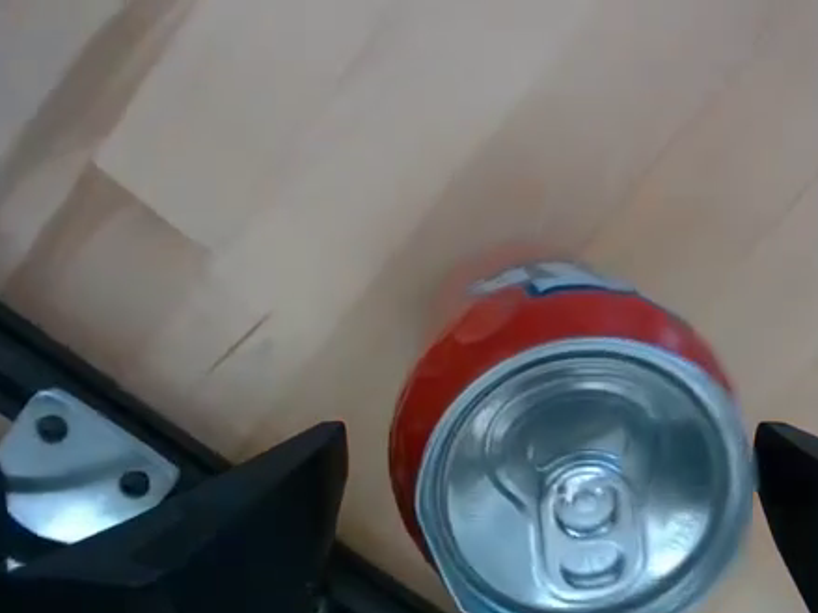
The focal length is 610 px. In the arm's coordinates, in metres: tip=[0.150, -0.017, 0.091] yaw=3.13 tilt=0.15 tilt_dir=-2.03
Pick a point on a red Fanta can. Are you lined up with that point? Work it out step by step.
Red Fanta can: at (569, 474)
Spot straight below the gripper: (545, 446)
Offset right in the image ≈ 0.003 m
Offset up in the image ≈ -0.004 m
Image right, in the arm's axes = (cos(yaw), sin(yaw)) = (cos(3.13), sin(3.13)) = (-1.000, 0.012)
Image up, in the arm's axes = (-sin(yaw), cos(yaw)) = (-0.012, -1.000)
Move = offset right × image right + offset up × image up = 0.003 × (-1.000, 0.012) + (-0.004) × (-0.012, -1.000) = (-0.003, 0.004) m
New position = tip + move = (0.150, -0.017) + (-0.003, 0.004) = (0.147, -0.013) m
Distance to move = √((-0.003)² + 0.004²) = 0.005 m
Lined up (within 0.02 m)? 0.005 < 0.02, so yes
